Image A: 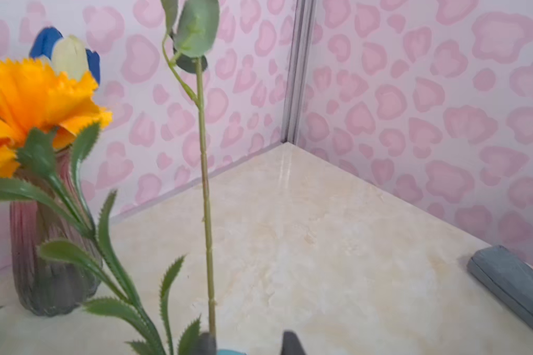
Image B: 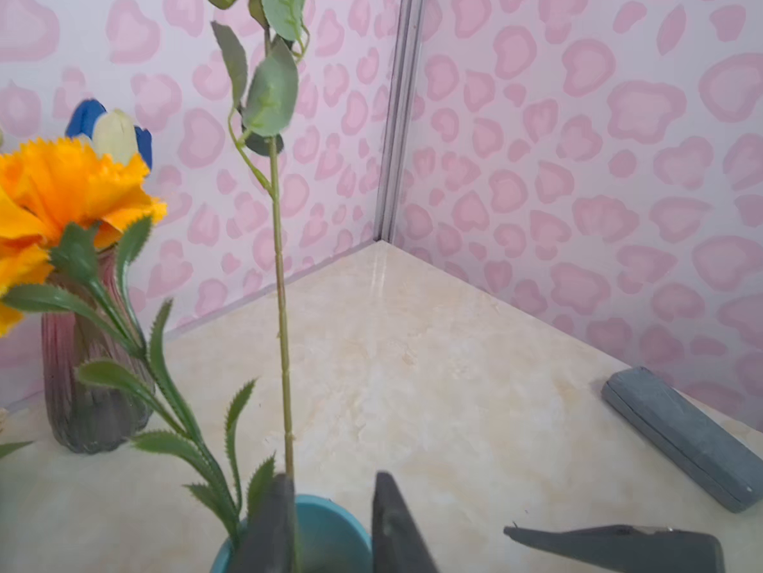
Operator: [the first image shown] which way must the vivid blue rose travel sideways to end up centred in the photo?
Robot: right
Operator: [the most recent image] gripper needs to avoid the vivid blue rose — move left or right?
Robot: right
